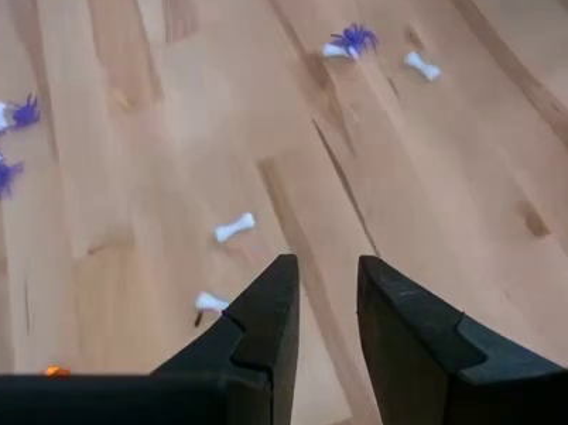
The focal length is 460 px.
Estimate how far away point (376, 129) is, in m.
0.283
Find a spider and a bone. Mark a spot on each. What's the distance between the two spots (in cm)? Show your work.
Spider: pixel (358, 36), depth ≈ 31.4 cm
Bone: pixel (414, 60), depth ≈ 29.7 cm
Gap across the image ≈ 4.1 cm
Depth gap = 31.4 − 29.7 = 1.7 cm
Straight-line distance = √(gap across the image² + depth gap²) = √(4.1² + 1.7²) = 4.4 cm
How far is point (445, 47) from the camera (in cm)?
29.7
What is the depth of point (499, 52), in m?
0.287
